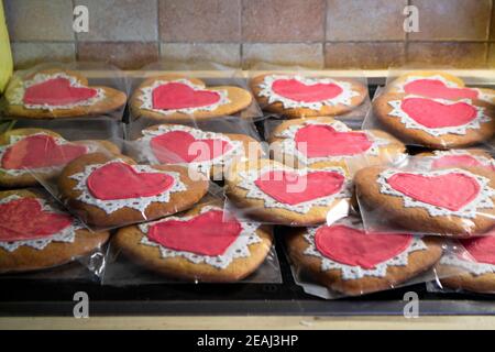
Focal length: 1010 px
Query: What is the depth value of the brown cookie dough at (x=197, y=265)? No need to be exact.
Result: roughly 86 cm
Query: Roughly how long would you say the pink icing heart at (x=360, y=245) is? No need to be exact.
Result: roughly 8 cm
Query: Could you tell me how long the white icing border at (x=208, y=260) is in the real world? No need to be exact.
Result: roughly 11 cm
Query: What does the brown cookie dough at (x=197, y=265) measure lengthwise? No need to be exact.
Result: roughly 14 cm
